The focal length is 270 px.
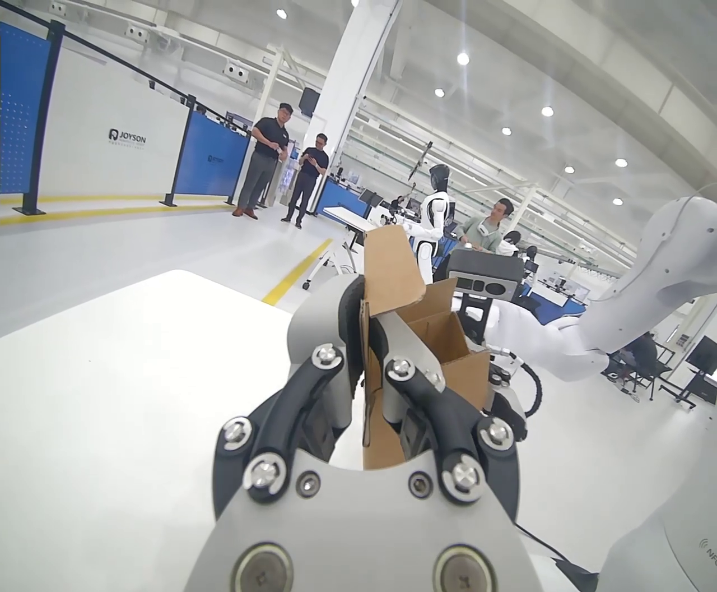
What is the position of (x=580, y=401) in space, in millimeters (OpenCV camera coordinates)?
(2416, 1186, 2892)

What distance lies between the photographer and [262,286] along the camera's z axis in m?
2.17

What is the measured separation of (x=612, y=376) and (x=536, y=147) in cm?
413.5

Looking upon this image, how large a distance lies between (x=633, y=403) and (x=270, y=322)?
197.15 inches

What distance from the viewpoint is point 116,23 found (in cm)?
343.0

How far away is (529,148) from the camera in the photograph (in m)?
4.77

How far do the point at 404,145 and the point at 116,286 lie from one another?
511.6cm

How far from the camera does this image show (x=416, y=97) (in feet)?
15.28

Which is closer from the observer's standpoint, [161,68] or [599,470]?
[599,470]

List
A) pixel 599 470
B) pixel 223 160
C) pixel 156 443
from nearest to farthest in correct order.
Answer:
1. pixel 156 443
2. pixel 599 470
3. pixel 223 160

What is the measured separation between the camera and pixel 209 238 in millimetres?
2538

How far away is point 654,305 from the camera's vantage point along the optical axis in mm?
346

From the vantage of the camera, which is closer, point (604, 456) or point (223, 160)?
point (604, 456)

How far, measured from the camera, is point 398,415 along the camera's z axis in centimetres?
8.7

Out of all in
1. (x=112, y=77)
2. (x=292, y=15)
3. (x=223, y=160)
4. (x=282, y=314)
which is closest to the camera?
(x=282, y=314)

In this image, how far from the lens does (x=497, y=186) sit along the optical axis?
5.09m

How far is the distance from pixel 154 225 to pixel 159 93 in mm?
1078

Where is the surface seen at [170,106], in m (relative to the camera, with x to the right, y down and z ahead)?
(-1.717, -1.656, 2.213)

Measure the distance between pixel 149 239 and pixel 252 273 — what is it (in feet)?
2.62

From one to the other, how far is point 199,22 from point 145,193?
12.322ft

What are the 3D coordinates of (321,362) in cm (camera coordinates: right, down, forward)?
(-1.4, 2.1, 8.5)

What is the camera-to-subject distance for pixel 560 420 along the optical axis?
7.784 ft

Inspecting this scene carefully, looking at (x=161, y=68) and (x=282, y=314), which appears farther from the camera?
(x=161, y=68)
